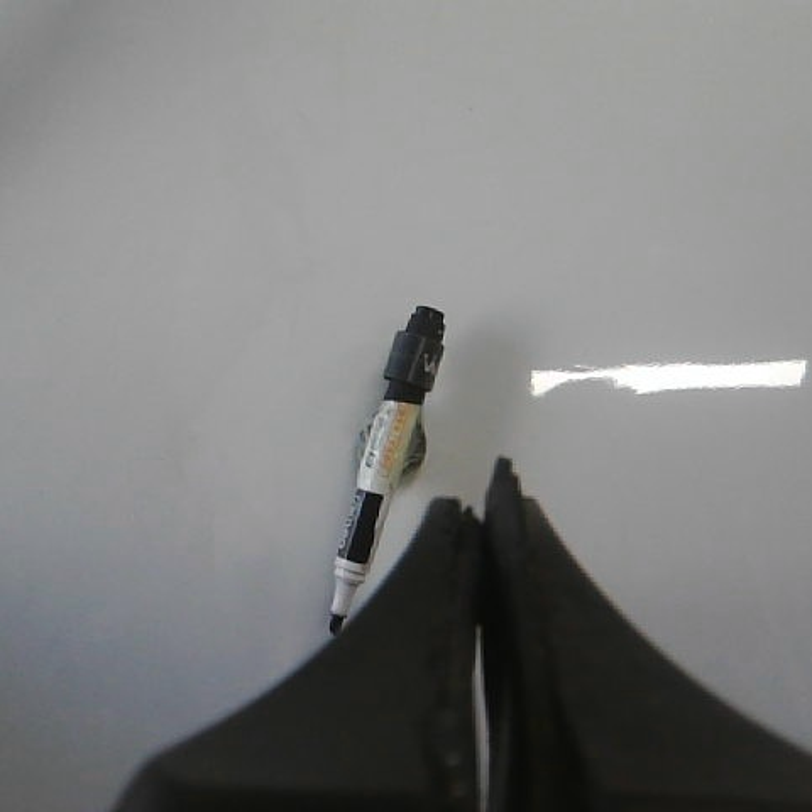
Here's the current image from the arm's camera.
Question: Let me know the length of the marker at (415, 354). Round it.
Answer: Probably 14 cm.

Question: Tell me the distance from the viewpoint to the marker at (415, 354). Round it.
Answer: About 34 cm from the camera.

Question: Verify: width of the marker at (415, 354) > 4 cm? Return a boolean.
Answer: false

